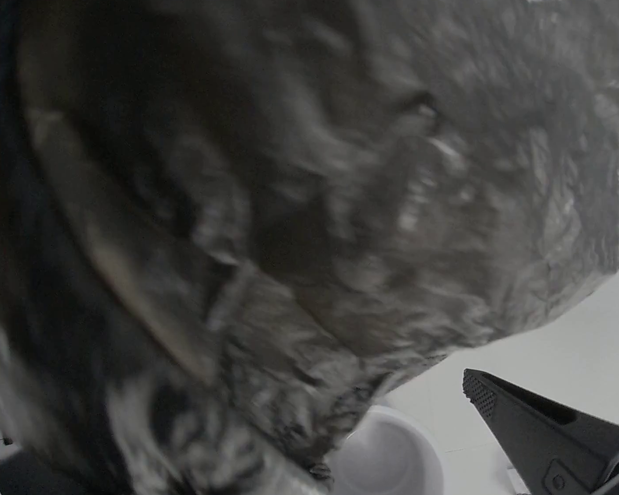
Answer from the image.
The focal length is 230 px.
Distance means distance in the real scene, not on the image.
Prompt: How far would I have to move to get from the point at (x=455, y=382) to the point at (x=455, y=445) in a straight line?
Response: about 156 mm

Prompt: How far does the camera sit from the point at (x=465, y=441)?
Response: about 328 mm

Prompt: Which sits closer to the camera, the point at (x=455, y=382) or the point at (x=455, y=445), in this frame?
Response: the point at (x=455, y=445)

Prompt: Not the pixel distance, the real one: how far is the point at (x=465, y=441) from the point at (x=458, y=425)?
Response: about 42 mm

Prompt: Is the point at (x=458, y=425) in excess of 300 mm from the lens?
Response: yes

